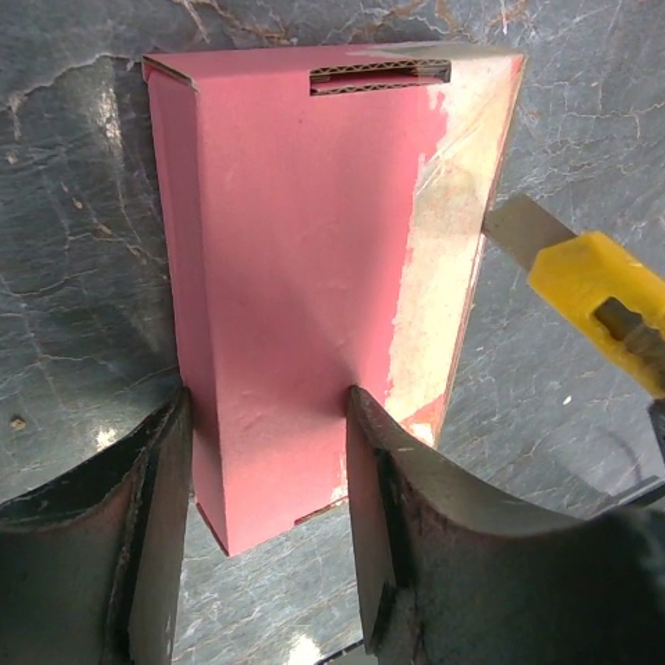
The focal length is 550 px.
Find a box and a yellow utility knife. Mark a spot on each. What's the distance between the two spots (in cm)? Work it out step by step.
Box: pixel (329, 172), depth ~ 10.8 cm
Yellow utility knife: pixel (636, 319), depth ~ 11.6 cm
Gap in the image plane ~ 7.3 cm
Depth gap = 11.6 - 10.8 = 0.8 cm
Total distance = sqrt(gap in the image plane**2 + depth gap**2) = sqrt(7.3**2 + 0.8**2) = 7.3 cm
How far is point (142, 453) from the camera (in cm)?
9.8
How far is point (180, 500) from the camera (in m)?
0.121
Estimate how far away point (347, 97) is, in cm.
10.1
